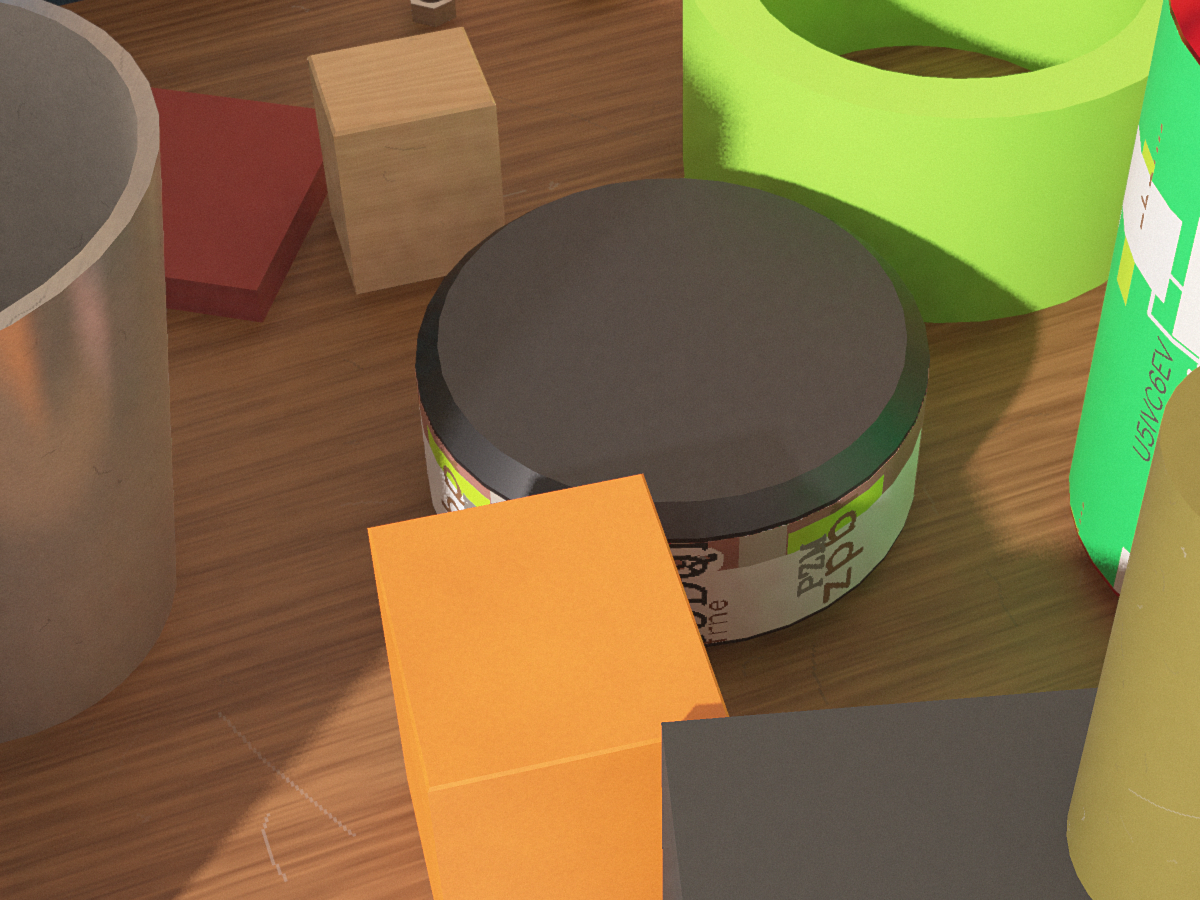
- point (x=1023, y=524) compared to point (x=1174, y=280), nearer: point (x=1174, y=280)
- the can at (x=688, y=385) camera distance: 13 inches
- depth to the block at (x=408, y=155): 15 inches
